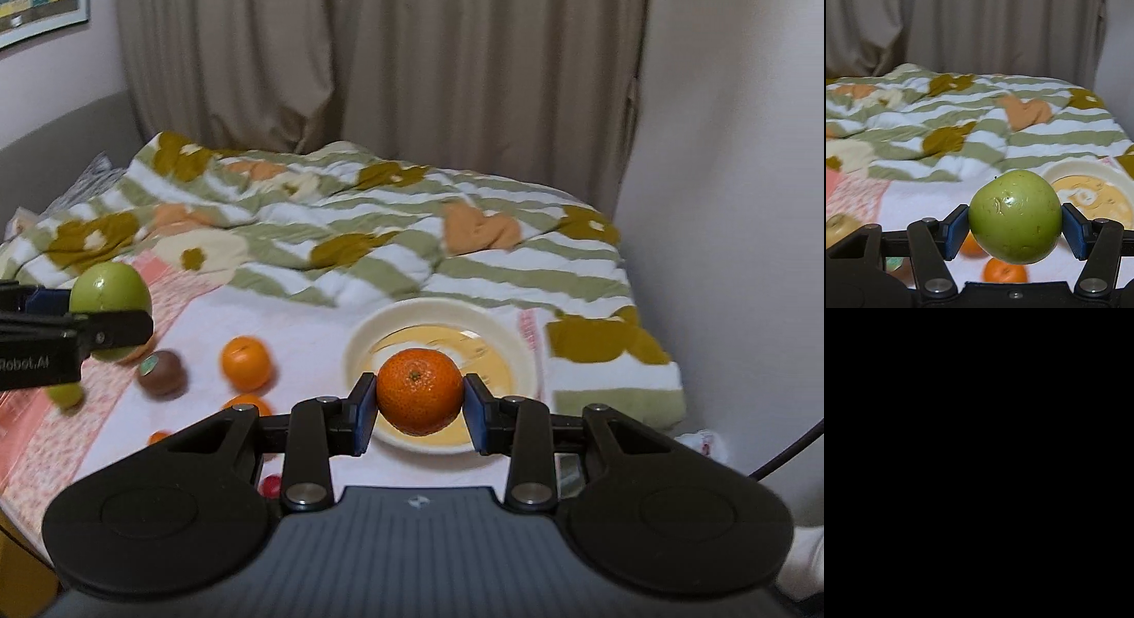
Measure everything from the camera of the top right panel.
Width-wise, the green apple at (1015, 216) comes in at 4.8 centimeters.
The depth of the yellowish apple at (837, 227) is 28.2 centimeters.
